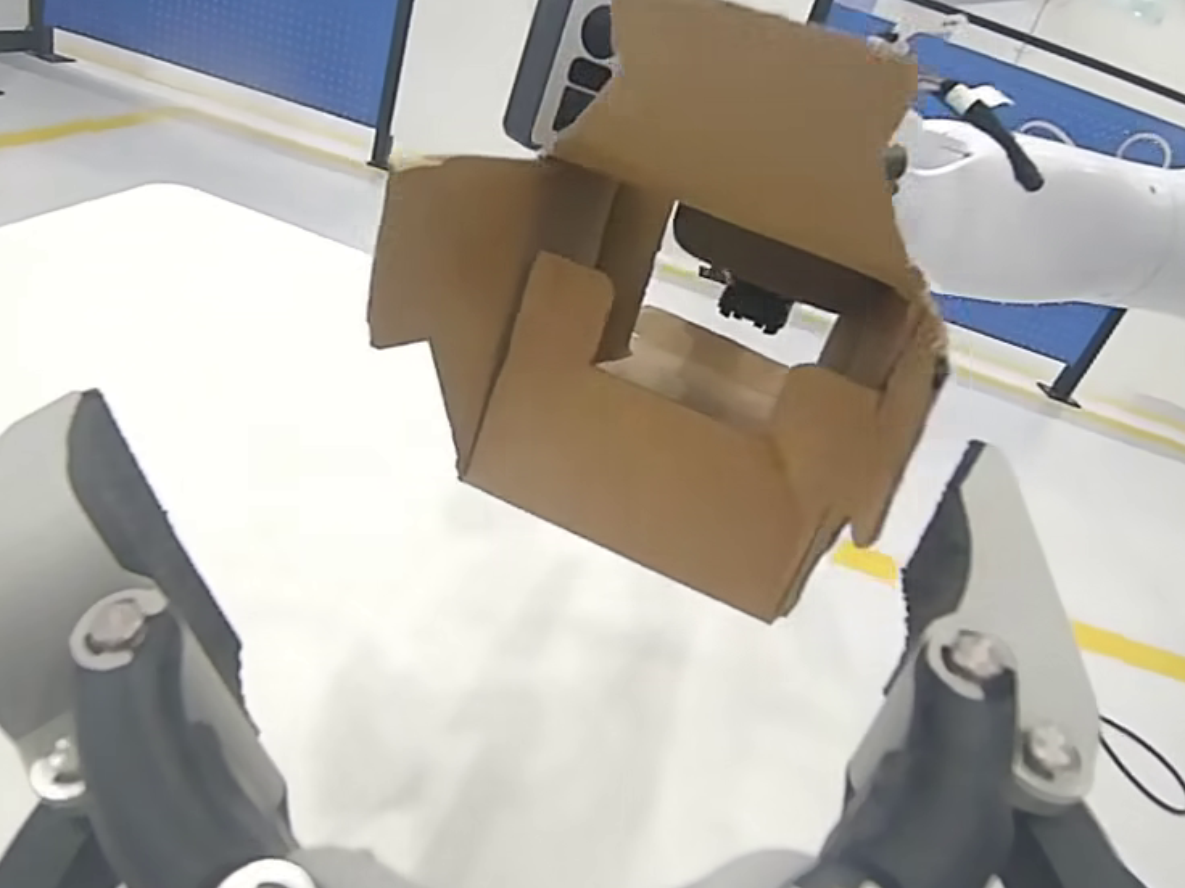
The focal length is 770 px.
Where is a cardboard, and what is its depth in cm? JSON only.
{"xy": [641, 431], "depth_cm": 17.2}
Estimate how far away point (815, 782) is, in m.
0.34
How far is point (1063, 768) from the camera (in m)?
0.08
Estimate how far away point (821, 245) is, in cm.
13.5
